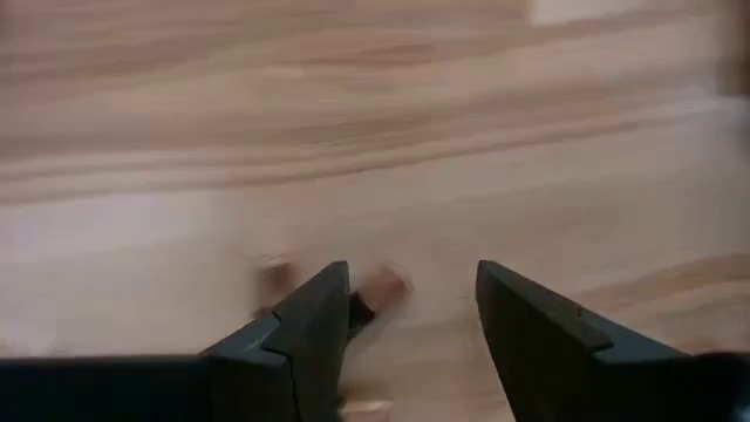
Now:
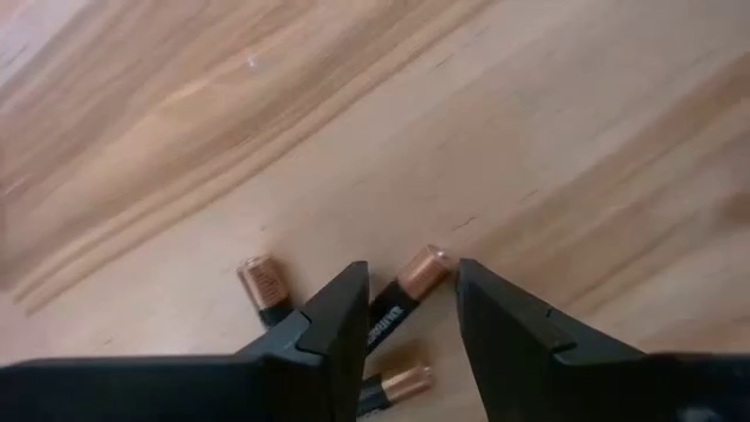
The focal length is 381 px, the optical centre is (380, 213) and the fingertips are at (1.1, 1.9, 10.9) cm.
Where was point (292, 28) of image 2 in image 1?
[416, 70]
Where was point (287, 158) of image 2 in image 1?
[339, 179]
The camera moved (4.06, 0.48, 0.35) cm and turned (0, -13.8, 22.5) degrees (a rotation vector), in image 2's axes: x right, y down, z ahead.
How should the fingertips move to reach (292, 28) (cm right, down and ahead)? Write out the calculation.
In image 1: (416, 70)
Lens distortion: small
With the camera's turn undone = (416, 70) rotated by (0, 13.8, -22.5) degrees = (449, 44)
Disparity in x = 449 − 292 = 157 px
Pixels from centre = 449 − 380 = 69 px
Depth = (focal length × move right − pixels from centre × move ahead) / disparity = (381 × 4.06 − 69 × 0.35) / 157 = (1546.86 − 24.15) / 157 = 1522.71 / 157 = 9.7 cm
Right of the camera = (x − centre x) × depth / focal length = (292 − 380) × 9.7 / 381 = -2.2 cm
Down from the camera = (y − centre y) × depth / focal length = (28 − 213) × 9.7 / 381 = -4.7 cm
Offset = (right, down, depth) − fingertips = (-2.2, -4.7, 9.7) − (1.1, 1.9, 10.9) = (-3.3, -6.6, -1.2) cm
Between the fingers? no
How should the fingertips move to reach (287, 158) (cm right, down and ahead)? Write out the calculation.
In image 1: (339, 179)
Lens distortion: small
With the camera's turn undone = (339, 179) rotated by (0, 13.8, -22.5) degrees = (419, 179)
Disparity in x = 419 − 287 = 132 px
Pixels from centre = 419 − 380 = 39 px
Depth = (focal length × move right − pixels from centre × move ahead) / disparity = (381 × 4.06 − 39 × 0.35) / 132 = (1546.86 − 13.65) / 132 = 1533.21 / 132 = 11.6 cm
Right of the camera = (x − centre x) × depth / focal length = (287 − 380) × 11.6 / 381 = -2.8 cm
Down from the camera = (y − centre y) × depth / focal length = (158 − 213) × 11.6 / 381 = -1.7 cm
Offset = (right, down, depth) − fingertips = (-2.8, -1.7, 11.6) − (1.1, 1.9, 10.9) = (-3.9, -3.6, 0.7) cm
Between the fingers? no
